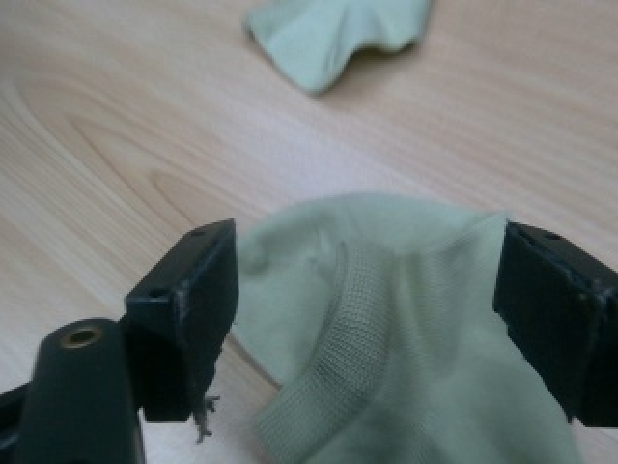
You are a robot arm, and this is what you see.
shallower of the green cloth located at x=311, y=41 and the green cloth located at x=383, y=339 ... green cloth located at x=383, y=339
